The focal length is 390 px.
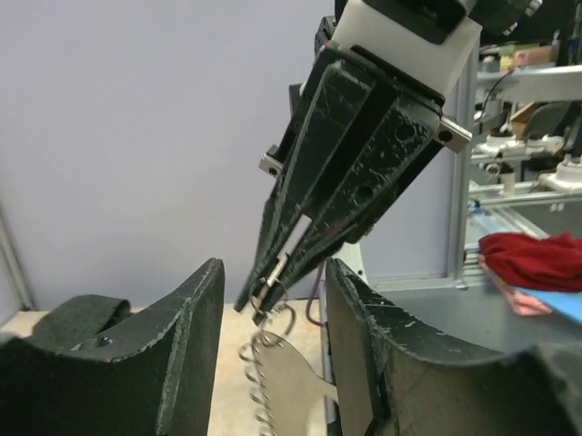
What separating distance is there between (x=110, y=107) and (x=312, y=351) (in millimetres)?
619

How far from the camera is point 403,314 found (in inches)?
3.72

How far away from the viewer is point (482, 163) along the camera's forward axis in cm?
127.6

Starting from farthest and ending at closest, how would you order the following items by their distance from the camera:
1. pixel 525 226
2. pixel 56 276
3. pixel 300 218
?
1. pixel 525 226
2. pixel 56 276
3. pixel 300 218

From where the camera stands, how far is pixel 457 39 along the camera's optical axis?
16.2 cm

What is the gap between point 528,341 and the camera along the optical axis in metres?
0.67

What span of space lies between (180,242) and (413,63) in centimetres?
77.9

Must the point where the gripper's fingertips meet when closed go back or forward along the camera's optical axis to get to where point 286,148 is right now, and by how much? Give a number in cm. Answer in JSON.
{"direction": "forward", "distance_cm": 8.9}

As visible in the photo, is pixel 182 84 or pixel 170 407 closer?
pixel 170 407

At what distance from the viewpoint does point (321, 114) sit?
176 mm

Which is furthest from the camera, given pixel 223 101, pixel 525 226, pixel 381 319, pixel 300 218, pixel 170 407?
pixel 525 226

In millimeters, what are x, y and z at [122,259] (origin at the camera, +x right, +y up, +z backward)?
(-396, -97, -903)

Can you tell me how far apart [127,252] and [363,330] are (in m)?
0.91

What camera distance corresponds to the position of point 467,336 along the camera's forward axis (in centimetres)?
69.8

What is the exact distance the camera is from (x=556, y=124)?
1193mm

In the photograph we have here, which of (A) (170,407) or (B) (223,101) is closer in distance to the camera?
(A) (170,407)

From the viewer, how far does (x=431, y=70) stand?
6.87 inches

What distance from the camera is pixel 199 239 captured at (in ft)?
2.88

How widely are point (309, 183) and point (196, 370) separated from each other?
113 mm

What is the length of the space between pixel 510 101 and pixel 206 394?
1.10 metres

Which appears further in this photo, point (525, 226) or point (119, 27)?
point (525, 226)

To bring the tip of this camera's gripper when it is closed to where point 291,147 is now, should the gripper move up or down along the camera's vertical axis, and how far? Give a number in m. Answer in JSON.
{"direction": "up", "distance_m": 0.058}

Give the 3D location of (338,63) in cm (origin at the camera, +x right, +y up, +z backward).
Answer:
(2.0, 6.6, -16.9)

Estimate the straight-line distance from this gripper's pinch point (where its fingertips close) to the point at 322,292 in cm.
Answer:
74.0

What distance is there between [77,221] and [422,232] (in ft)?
2.53

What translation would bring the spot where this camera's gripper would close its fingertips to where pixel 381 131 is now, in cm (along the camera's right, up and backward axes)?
(4.5, 5.7, -2.2)

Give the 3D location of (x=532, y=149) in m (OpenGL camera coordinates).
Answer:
(0.729, 0.208, -1.210)
